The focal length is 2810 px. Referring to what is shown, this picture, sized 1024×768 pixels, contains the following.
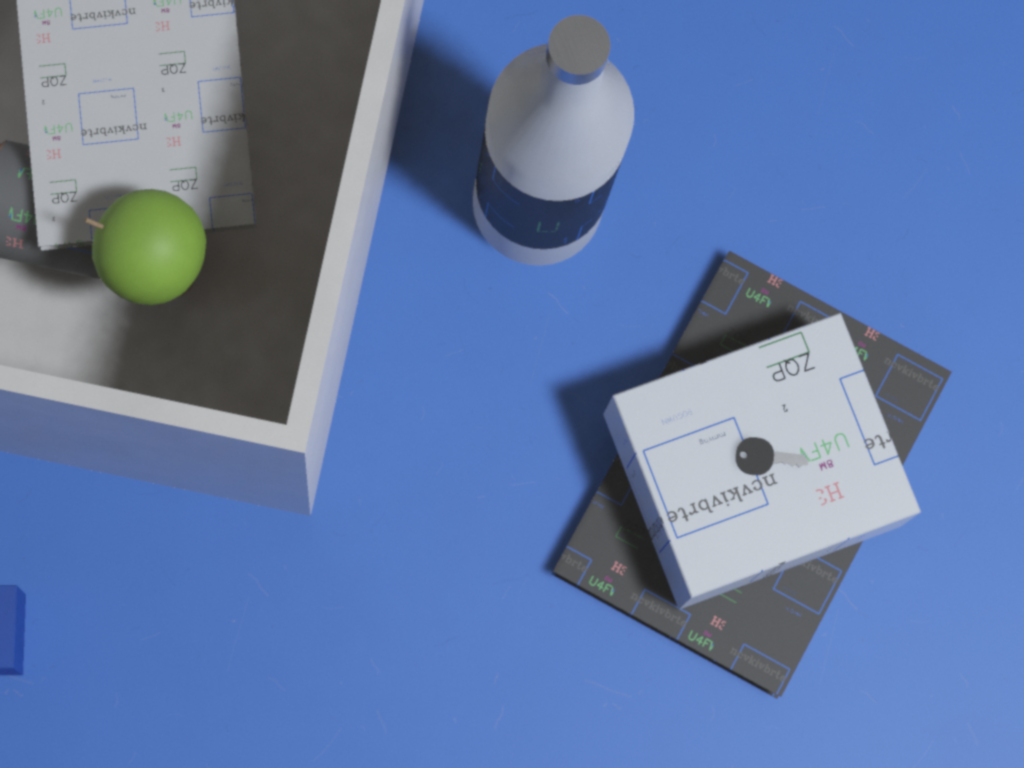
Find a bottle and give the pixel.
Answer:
(552,145)

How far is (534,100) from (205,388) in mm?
306

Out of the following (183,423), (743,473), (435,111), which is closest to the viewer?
(183,423)

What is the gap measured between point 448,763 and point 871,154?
436 mm

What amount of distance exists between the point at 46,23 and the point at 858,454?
510 mm

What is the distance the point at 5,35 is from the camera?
1.642 m

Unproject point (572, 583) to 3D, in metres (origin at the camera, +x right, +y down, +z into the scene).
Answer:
(0.034, 0.114, 1.602)

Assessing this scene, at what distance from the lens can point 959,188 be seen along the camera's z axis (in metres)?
1.661

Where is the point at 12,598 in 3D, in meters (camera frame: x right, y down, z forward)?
(-0.273, 0.117, 1.538)

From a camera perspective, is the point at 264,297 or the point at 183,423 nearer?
the point at 183,423

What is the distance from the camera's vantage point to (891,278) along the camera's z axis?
164.8 cm

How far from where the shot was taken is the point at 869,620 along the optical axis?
1.609 m

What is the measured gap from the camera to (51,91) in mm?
1558

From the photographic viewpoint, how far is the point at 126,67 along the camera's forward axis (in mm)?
1561

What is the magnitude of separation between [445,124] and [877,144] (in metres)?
0.256

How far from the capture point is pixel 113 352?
161.0 centimetres

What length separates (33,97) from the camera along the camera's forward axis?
1557 mm

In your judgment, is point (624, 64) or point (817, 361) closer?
point (817, 361)
